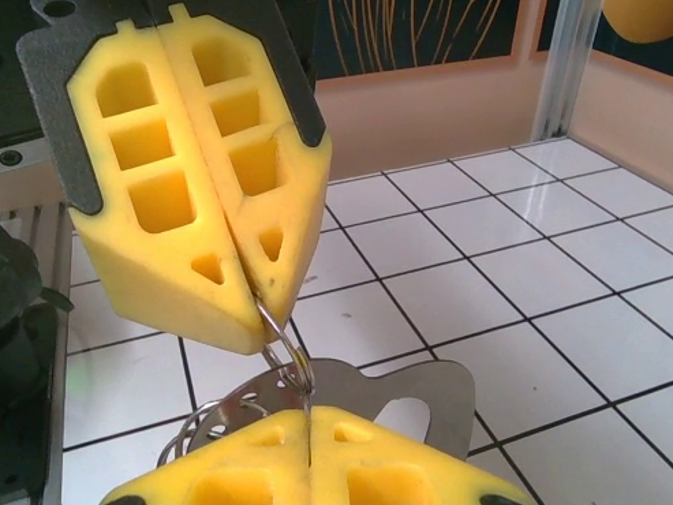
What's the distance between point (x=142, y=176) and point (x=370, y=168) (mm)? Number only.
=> 712
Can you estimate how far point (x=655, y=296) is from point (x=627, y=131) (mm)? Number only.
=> 344
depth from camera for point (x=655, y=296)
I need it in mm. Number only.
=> 526
